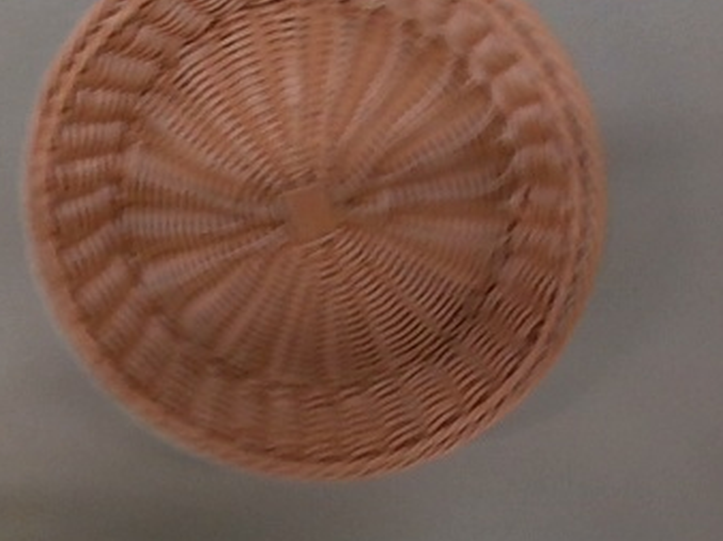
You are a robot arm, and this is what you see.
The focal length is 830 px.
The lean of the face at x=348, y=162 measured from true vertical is 89 degrees.
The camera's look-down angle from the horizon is 73 degrees.
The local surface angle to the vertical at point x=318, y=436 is 29 degrees.
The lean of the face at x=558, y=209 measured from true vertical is 28 degrees.
